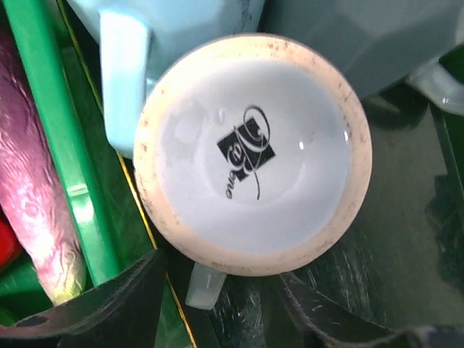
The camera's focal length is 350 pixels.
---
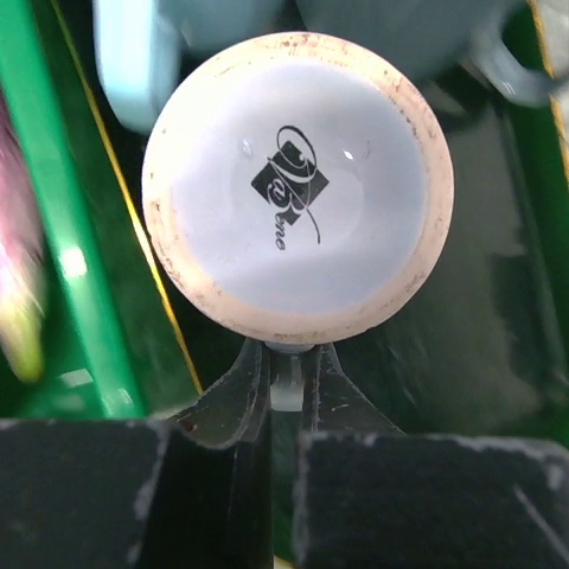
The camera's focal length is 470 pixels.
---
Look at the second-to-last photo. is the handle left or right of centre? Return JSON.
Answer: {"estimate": "left"}
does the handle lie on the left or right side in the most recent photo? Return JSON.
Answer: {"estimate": "right"}
